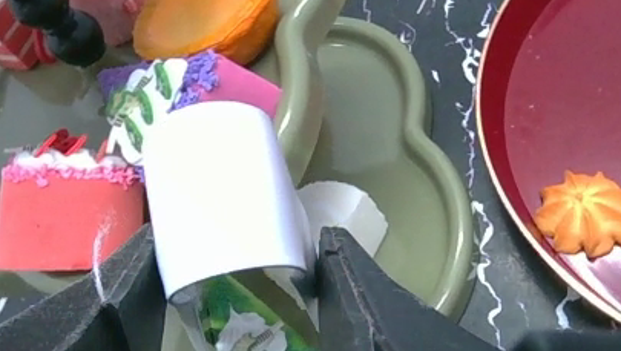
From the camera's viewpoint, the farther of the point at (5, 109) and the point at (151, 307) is the point at (5, 109).
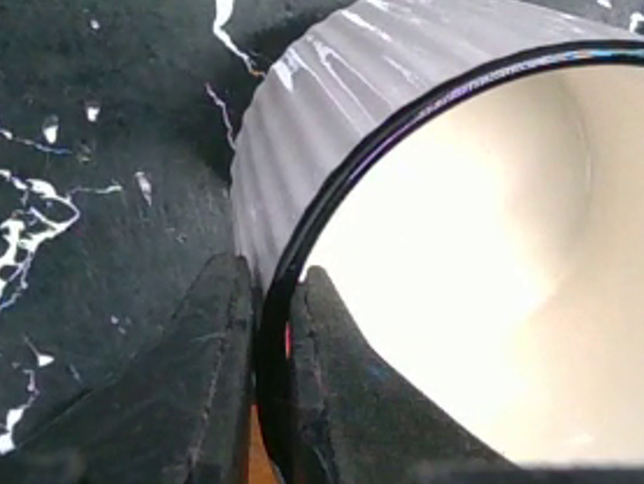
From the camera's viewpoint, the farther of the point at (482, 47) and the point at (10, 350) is the point at (10, 350).
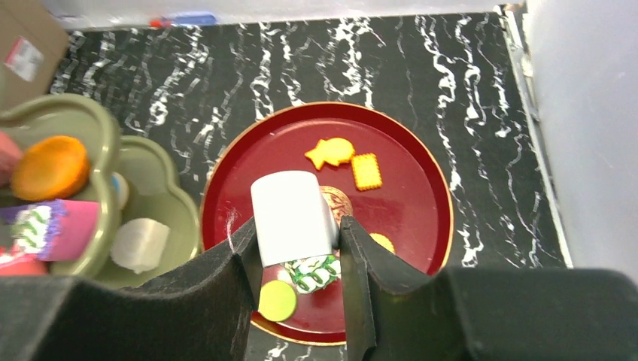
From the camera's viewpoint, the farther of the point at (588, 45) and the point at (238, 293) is the point at (588, 45).
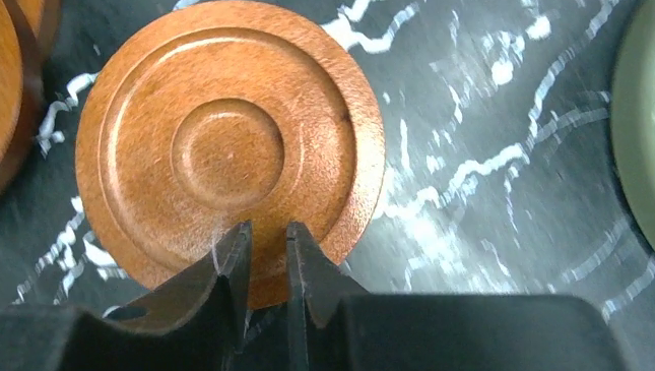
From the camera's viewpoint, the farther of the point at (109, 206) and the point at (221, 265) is the point at (109, 206).
